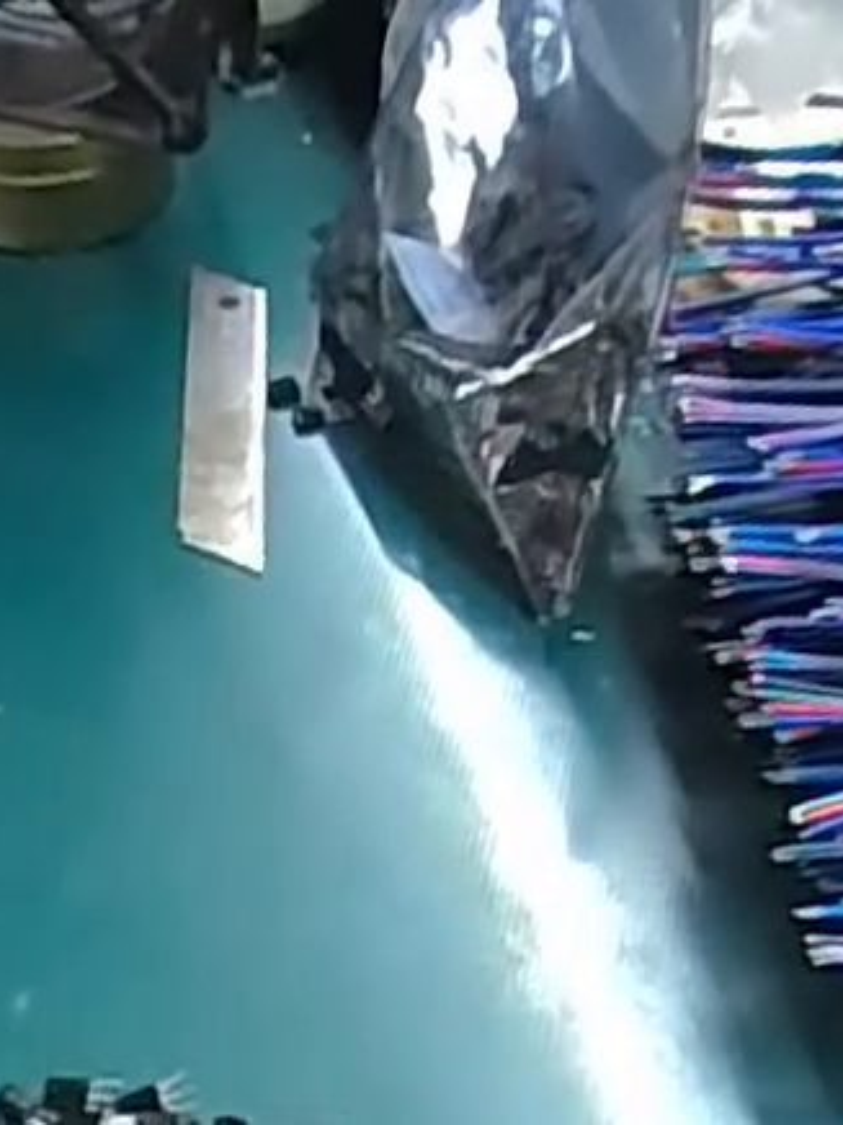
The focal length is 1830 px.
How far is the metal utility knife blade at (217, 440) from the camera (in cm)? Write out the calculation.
Endpoints: (224, 275), (220, 561)
Actual size ≈ 6.4 cm
Size in pixels = √((224 − 220)² + (561 − 275)²) = 286 px
Depth = focal length × actual size / size in pixels = 1830 × 6.4 / 286 = 41.0 cm
